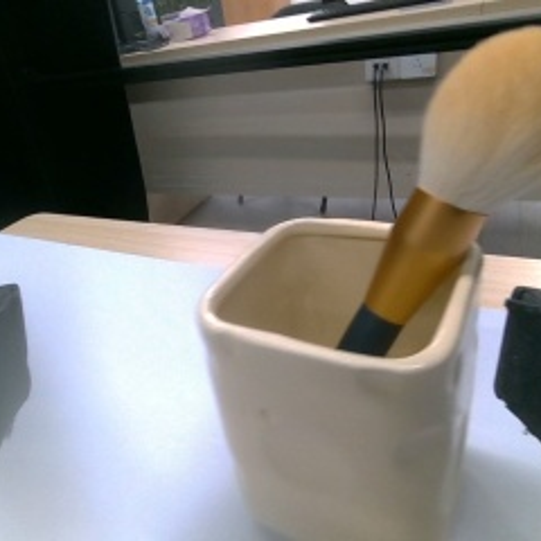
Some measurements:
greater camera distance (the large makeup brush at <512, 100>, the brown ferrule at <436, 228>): brown ferrule
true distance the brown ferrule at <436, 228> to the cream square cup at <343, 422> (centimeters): 7
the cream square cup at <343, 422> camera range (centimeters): 14
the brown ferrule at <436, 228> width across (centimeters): 2
